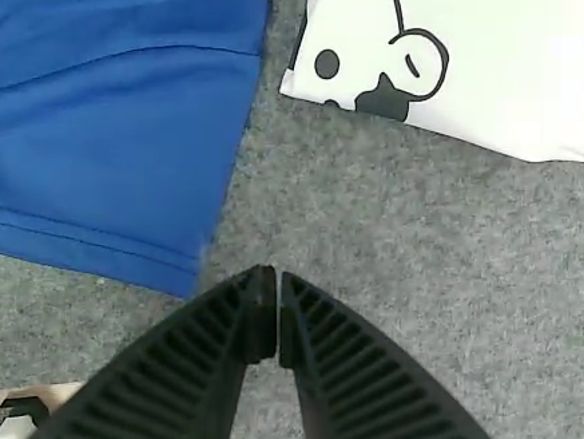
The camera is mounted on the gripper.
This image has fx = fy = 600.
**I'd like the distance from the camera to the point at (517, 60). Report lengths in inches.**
Approximately 9 inches.

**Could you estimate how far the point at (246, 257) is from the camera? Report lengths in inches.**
Approximately 10 inches.

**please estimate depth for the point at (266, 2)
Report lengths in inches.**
Approximately 9 inches.

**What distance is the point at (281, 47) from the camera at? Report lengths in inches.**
Approximately 9 inches.

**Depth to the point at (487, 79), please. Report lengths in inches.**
Approximately 9 inches.

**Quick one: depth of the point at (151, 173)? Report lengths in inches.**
Approximately 10 inches.

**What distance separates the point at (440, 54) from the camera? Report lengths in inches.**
Approximately 9 inches.

